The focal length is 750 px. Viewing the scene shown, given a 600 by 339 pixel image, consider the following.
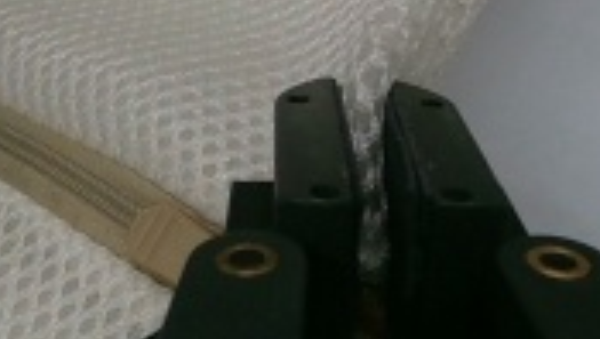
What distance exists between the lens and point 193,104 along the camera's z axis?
5.16 inches

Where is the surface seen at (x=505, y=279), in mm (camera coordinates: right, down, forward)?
(19, 10, 69)

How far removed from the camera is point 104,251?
0.114 m

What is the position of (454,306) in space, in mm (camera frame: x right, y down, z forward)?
(16, 14, 77)

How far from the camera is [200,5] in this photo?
16.3 cm

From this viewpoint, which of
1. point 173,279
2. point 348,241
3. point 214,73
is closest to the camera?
point 348,241

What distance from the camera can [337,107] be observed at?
9.7cm

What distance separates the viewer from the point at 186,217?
113 mm

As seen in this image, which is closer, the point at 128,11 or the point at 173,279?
the point at 173,279

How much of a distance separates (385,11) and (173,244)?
4.9 cm

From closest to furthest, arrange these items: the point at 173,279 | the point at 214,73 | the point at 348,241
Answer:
1. the point at 348,241
2. the point at 173,279
3. the point at 214,73

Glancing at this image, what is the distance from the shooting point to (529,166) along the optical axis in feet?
0.482

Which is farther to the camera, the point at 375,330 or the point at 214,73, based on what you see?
the point at 214,73

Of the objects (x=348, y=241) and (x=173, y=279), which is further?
(x=173, y=279)

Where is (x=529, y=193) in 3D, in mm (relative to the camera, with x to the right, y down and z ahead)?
(44, 4, 144)

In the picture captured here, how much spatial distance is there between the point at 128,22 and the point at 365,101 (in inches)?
2.86

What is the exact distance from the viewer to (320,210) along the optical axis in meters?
0.078

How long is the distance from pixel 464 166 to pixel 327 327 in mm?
23

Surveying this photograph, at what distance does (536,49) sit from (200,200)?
8.4 centimetres

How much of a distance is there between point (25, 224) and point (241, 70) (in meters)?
0.049

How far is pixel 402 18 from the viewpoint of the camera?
117 millimetres

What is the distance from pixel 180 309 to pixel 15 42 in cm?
10.7

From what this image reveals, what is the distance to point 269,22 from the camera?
0.159m
